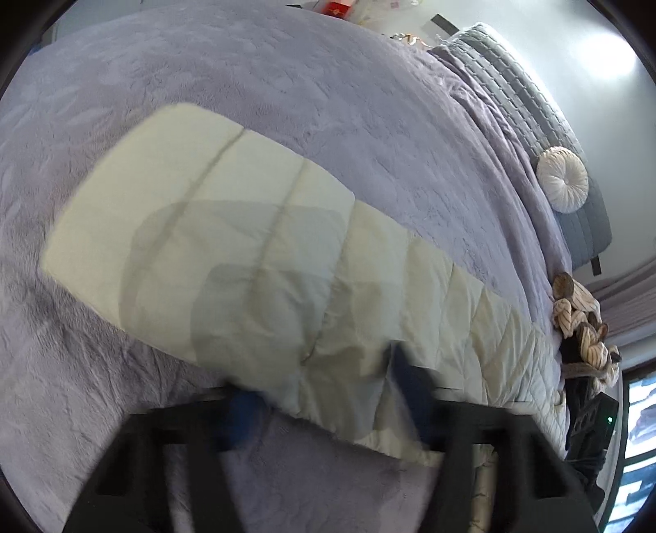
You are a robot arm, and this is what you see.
(1) Which is more close to camera, pixel (180, 324) or pixel (309, 422)?
Solution: pixel (180, 324)
(2) How far from the camera would you say pixel (429, 89) is (cm)? Digits only.
Solution: 49.6
(3) What distance separates pixel (329, 440) from the camera (cm)? Digits only.
Solution: 10.1
(4) How far apart are pixel (476, 110) and pixel (329, 440) in real space, point to point (cm)? Digits only.
Solution: 106.6
(5) How much more remote from the camera is pixel (476, 110) than pixel (407, 77) (cm)? Digits only.
Solution: 28.4
(6) Distance, pixel (199, 171) to pixel (407, 77) (cm)? Digits only.
Solution: 54.2
(7) Now find how far pixel (180, 324) is from pixel (429, 89). [cm] Digits only.
Solution: 74.0
(8) the camera and pixel (199, 171) more than 20cm apart?
Solution: No
